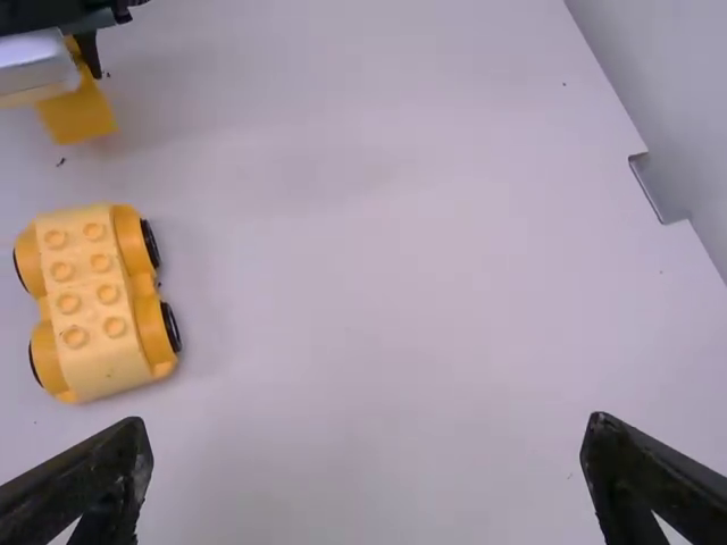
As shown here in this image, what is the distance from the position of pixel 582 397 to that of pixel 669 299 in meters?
0.117

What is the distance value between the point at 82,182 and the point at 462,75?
0.922 ft

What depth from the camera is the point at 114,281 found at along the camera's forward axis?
0.203m

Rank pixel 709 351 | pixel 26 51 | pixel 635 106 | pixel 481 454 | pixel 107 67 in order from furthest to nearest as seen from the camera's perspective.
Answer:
1. pixel 635 106
2. pixel 709 351
3. pixel 107 67
4. pixel 481 454
5. pixel 26 51

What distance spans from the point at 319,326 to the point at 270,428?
0.202ft

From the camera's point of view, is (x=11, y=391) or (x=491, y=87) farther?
(x=491, y=87)

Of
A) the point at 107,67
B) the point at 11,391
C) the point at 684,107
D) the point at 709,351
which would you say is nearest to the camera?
the point at 11,391

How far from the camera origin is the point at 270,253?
266 millimetres

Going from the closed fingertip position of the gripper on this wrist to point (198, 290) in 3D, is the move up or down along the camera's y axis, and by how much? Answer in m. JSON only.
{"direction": "up", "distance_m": 0.028}

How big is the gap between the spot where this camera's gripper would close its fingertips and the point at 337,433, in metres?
0.156

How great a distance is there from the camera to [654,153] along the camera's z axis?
15.21 inches

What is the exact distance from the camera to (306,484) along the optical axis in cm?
23.0

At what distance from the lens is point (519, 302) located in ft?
0.976

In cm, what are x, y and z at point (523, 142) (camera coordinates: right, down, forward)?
(12.3, -10.5, 34.6)

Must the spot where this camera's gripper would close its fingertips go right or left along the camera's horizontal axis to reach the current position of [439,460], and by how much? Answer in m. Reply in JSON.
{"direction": "right", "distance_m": 0.041}

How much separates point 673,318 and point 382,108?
26.4 cm

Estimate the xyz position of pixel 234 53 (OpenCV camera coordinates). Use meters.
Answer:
(-0.090, -0.155, 0.307)

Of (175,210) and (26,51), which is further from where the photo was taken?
(175,210)

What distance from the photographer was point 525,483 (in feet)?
0.848

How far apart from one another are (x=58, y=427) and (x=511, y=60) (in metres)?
0.406

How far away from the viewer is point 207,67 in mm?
298

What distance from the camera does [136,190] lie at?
0.851 ft

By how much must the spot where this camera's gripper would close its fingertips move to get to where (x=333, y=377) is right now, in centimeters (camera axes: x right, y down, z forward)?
(-1.8, 2.1, 15.7)

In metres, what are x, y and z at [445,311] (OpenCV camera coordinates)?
(0.051, 0.021, 0.282)

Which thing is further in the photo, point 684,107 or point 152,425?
point 684,107

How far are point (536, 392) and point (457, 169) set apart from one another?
161 millimetres

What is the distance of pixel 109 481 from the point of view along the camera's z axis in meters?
0.080
